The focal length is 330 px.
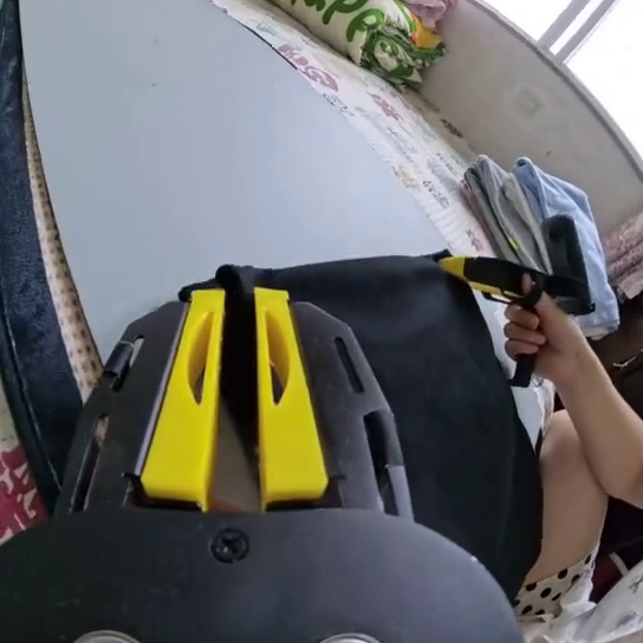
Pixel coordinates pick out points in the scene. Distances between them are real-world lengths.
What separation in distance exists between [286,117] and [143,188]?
231mm

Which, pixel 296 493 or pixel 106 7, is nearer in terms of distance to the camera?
pixel 296 493

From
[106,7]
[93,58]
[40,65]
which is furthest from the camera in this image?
[106,7]

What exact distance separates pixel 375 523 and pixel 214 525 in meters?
0.028

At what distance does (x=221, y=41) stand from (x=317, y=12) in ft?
2.442

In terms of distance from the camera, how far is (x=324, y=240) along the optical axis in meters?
0.274

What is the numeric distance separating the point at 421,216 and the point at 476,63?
1.302 meters

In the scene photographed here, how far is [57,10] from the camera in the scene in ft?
0.676

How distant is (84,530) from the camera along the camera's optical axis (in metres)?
0.042

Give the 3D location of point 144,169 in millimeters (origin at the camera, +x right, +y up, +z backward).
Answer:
(-121, 107, -195)

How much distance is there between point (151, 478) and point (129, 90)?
0.321 meters

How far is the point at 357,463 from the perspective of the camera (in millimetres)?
72

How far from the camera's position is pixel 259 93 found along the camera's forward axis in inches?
13.32

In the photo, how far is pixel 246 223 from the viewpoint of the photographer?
230mm

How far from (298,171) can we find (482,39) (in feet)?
4.812

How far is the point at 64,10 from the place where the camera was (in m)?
0.213

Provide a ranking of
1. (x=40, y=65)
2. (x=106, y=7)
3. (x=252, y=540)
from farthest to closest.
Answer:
(x=106, y=7) → (x=40, y=65) → (x=252, y=540)

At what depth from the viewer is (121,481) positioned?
5.6cm

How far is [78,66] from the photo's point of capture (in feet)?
0.638

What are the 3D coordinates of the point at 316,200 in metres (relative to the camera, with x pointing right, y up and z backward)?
(-0.002, 0.111, -0.295)

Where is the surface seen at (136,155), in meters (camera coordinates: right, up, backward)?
(-0.130, 0.121, -0.195)

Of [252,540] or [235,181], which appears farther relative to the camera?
[235,181]

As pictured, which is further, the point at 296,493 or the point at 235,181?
the point at 235,181
